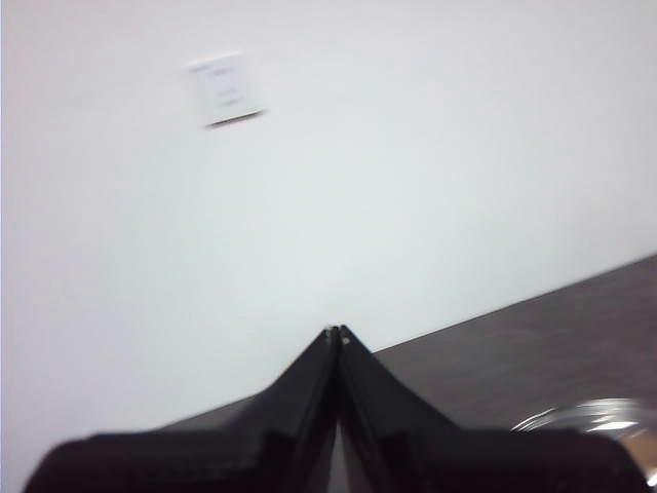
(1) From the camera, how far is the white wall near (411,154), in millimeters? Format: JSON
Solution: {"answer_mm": 851}
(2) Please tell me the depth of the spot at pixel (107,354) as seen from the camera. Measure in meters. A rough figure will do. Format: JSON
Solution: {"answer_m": 0.82}
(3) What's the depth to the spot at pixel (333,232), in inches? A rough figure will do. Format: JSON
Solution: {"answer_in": 33}
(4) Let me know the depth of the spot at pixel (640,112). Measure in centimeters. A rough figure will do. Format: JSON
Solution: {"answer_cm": 90}
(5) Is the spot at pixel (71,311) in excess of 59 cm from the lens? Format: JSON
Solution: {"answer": true}
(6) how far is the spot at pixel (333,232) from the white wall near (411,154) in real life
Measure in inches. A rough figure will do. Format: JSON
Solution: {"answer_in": 8}
